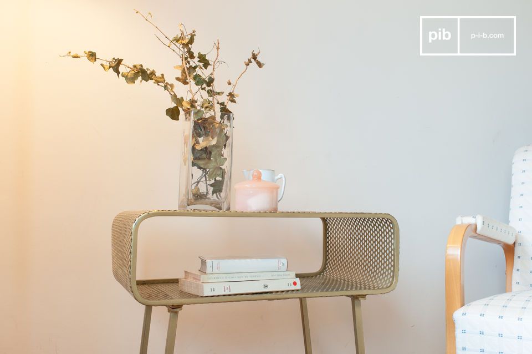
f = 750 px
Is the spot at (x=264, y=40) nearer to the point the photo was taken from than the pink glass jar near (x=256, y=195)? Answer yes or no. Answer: no
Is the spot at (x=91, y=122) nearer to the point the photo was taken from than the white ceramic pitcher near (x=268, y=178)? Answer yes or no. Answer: no
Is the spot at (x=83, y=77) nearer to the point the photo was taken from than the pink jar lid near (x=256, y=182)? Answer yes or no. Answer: no
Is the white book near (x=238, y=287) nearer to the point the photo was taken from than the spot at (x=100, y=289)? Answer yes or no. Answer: yes
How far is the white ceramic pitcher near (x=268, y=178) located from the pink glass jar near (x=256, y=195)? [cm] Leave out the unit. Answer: 8.1
